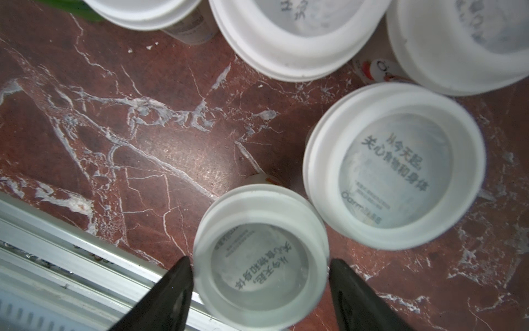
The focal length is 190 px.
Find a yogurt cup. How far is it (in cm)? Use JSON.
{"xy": [267, 284], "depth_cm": 9.8}
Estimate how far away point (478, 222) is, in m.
0.164
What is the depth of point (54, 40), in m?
0.142
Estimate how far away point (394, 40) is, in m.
0.079
